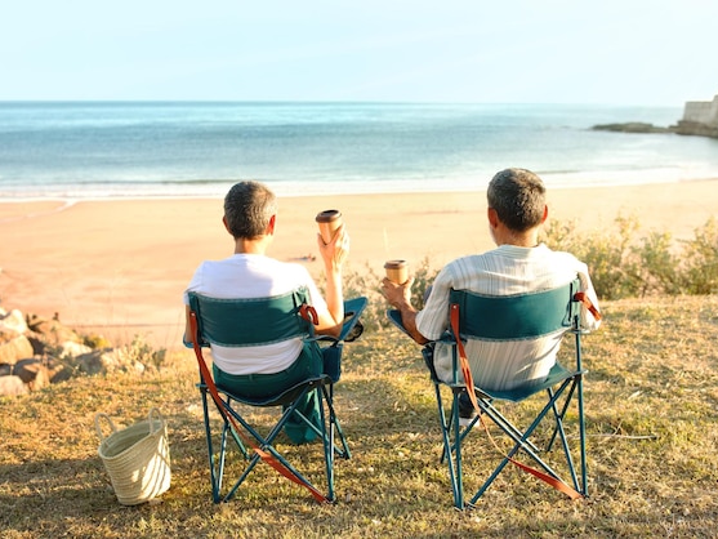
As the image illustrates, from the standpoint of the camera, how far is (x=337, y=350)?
355 cm

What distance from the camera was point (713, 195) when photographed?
19550mm

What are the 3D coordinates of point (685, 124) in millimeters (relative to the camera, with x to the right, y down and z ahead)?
(29792, -13248, 61888)

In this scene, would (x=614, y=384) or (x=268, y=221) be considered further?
(x=614, y=384)

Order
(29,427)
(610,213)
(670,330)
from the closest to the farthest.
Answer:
(29,427) < (670,330) < (610,213)

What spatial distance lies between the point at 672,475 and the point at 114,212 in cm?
1729

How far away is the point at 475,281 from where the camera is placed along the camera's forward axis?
2.93 meters

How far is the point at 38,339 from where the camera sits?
8.08m

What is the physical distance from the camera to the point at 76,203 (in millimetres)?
20972

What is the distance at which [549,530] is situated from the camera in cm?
305

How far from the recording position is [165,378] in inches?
219

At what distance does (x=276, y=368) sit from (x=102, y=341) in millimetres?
5571

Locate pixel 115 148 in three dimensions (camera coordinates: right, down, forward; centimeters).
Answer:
(-1667, -825, 4715)

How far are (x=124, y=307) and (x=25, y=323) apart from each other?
1.25 metres

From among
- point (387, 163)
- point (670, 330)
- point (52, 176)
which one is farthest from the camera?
point (387, 163)

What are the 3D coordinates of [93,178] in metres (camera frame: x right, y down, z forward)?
(-11.63, -3.98, 30.19)

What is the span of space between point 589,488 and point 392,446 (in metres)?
1.14

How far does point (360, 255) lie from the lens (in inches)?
480

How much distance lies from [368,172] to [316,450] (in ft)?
96.1

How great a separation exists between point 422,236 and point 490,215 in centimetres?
1106

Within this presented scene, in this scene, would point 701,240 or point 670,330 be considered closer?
point 670,330

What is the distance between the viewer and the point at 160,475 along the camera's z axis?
3.50m

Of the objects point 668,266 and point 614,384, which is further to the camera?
point 668,266
